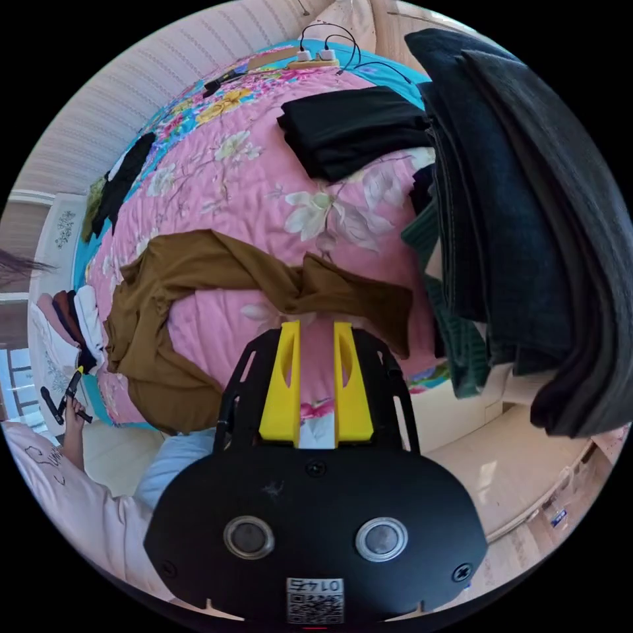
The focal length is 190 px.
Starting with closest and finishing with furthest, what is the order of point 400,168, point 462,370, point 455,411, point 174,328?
1. point 462,370
2. point 400,168
3. point 174,328
4. point 455,411

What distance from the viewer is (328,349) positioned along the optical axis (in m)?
0.257

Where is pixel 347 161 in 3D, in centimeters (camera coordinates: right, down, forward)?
(4.7, -25.4, 22.4)

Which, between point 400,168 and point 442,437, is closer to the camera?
point 400,168

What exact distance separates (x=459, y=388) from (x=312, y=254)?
0.814 ft

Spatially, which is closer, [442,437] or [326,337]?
[326,337]

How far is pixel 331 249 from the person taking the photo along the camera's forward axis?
24.6 centimetres

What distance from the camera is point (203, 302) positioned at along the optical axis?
0.288 metres

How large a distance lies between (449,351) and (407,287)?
10.3cm

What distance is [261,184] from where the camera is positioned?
10.55 inches

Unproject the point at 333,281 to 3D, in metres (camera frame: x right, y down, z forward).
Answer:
(0.022, -0.055, 0.242)

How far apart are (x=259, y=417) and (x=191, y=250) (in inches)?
13.78

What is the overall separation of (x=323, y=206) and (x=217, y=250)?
0.184 metres

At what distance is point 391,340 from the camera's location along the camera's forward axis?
230 mm

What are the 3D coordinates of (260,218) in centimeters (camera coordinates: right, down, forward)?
(-9.3, -17.0, 26.6)

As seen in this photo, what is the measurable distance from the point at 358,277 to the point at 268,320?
14.2cm

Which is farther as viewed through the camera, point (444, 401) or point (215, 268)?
point (444, 401)

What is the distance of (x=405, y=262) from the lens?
22.8 centimetres

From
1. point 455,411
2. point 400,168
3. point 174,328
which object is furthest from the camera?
point 455,411

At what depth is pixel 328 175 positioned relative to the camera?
0.231 meters

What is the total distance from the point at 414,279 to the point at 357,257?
0.084 meters

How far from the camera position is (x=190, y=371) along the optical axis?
29.6 centimetres

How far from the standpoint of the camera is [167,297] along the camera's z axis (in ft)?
0.985
